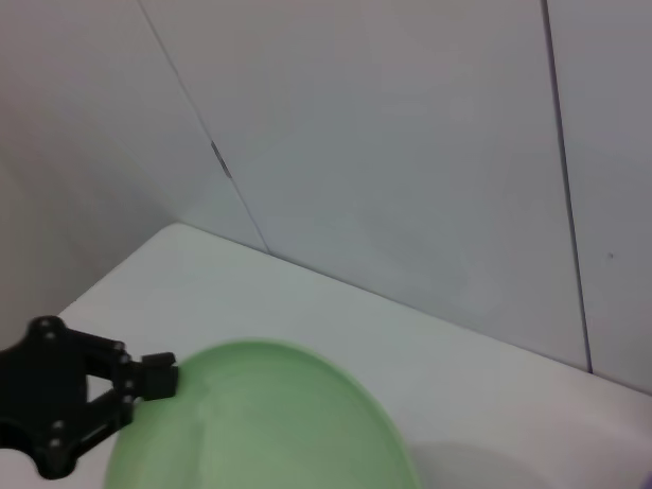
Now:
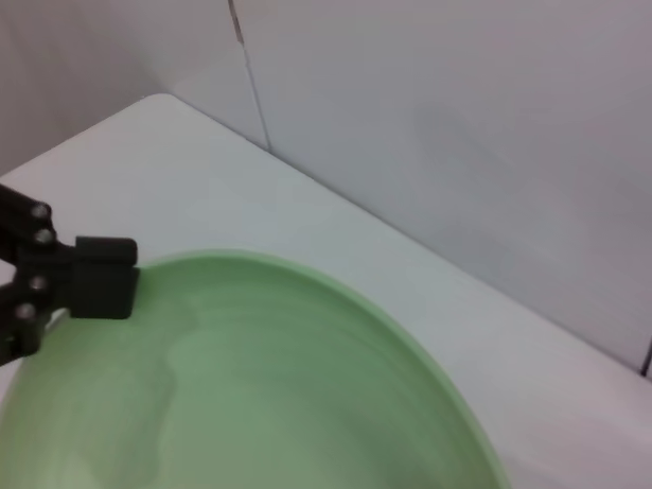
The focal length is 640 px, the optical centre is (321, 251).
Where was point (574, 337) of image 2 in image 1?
[534, 356]
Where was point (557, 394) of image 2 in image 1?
[527, 404]
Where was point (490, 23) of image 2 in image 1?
[397, 143]
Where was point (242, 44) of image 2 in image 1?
[230, 178]
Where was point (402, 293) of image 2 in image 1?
[394, 348]
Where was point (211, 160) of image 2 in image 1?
[223, 271]
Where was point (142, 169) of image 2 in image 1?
[168, 290]
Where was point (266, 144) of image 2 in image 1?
[265, 248]
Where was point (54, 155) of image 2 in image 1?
[94, 293]
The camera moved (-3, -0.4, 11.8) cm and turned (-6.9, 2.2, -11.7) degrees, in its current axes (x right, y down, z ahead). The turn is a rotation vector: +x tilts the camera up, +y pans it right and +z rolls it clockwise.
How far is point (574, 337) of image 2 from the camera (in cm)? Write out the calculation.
Match in image 1: (534, 356)
Lens distortion: small
Corrected for the turn = (534, 356) rotated by (6.9, -2.2, 11.7) degrees = (487, 315)
Shift in x = 487 - 574 = -87 px
Pixels from centre = 487 - 321 = 166 px
Depth = (focal length × move right - pixels from centre × move ahead) / shift = (640 × (-3) - 166 × 11.8) / (-87) = (-1920 - 1958.8) / (-87) = -3878.8 / (-87) = 44.6 cm
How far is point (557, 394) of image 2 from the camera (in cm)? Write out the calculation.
Match in image 1: (527, 404)
Lens distortion: small
Corrected for the turn = (527, 404) rotated by (6.9, -2.2, 11.7) degrees = (469, 358)
Shift in x = 469 - 557 = -88 px
Pixels from centre = 469 - 321 = 148 px
Depth = (focal length × move right - pixels from centre × move ahead) / shift = (640 × (-3) - 148 × 11.8) / (-88) = (-1920 - 1746.4) / (-88) = -3666.4 / (-88) = 41.7 cm
